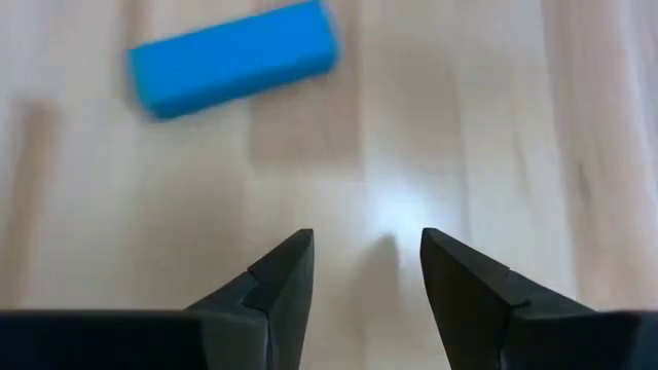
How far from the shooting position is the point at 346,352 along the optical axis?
0.403ft

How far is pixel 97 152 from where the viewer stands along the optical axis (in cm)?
12.7

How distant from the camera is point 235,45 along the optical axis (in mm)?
131

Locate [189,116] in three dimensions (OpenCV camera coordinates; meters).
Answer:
(-0.057, -0.028, 0.132)

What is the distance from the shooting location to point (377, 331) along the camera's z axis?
0.125 metres

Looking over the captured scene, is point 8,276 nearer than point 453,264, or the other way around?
point 453,264

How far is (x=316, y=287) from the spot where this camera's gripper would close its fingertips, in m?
0.031

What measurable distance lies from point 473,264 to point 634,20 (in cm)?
16.7

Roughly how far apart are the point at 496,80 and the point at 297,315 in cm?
12.9

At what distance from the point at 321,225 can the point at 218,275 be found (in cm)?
4.2

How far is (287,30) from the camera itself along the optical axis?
134mm

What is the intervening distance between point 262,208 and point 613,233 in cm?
14.6

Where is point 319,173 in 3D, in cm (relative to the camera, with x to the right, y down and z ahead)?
(-0.6, -0.5, 13.3)

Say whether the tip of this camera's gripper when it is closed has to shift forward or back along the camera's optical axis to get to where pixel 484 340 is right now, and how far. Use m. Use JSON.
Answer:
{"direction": "back", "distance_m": 0.041}

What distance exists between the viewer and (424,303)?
0.128m

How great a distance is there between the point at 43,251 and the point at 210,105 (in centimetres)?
8.0

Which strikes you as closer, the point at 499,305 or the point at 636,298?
the point at 499,305

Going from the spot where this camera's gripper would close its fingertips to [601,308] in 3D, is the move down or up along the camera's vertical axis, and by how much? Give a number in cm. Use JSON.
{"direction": "down", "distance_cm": 3.1}

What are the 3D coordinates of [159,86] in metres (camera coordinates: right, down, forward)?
(-0.066, -0.038, 0.125)

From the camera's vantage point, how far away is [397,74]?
5.62 inches

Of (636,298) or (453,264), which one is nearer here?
(453,264)

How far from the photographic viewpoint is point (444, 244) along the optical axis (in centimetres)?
9.1

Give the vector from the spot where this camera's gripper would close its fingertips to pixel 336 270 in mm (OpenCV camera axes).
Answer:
(-10, 14, 18)

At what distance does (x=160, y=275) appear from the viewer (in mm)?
122
